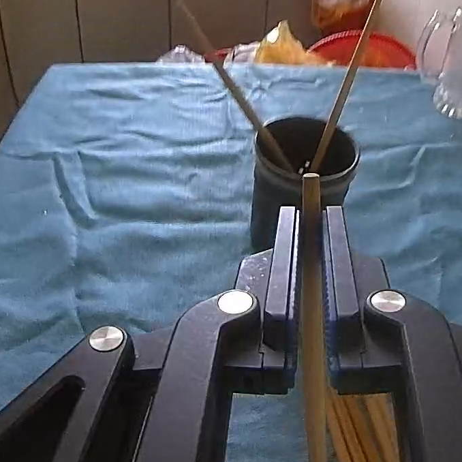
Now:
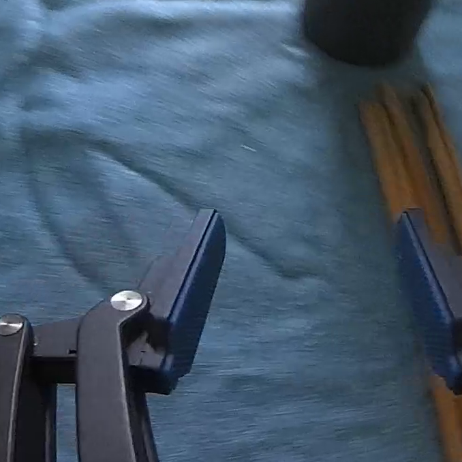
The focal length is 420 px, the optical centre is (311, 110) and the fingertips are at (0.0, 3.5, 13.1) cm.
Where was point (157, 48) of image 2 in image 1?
[159, 259]
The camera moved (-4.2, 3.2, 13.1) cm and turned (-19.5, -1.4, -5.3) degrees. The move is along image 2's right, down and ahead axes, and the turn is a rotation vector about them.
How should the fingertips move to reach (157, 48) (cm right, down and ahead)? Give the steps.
Same point in image 1: (159, 259)
Lens distortion: too large to triangulate
Estimated depth ~ 21.2 cm
Right of the camera ~ -8.3 cm
Down from the camera ~ -3.4 cm
Offset = (right, down, depth) - fingertips = (-8.3, -3.4, 21.2) - (0.0, 3.5, 13.1) = (-8.3, -6.9, 8.1) cm
Between the fingers? no
